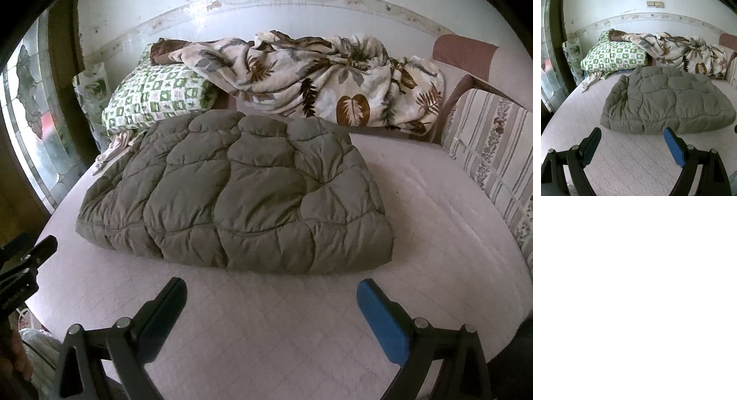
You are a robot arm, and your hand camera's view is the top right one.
Depth estimate for the olive quilted coat at (668,99), please.

24.7 centimeters

I want the depth gap: how far behind the point at (684,152) is the point at (613,155)?

15.5 centimeters

What's the distance to the green checked pillow at (614,56) from the camera position?

58.3 centimeters

